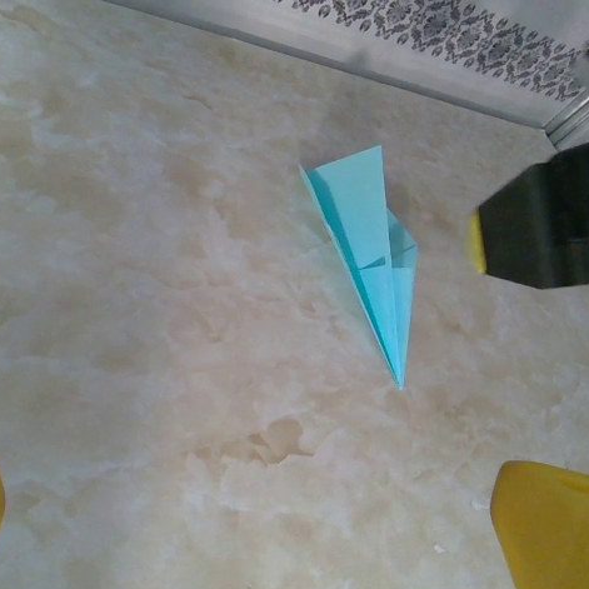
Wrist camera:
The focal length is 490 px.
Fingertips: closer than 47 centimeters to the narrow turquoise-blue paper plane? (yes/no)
Yes
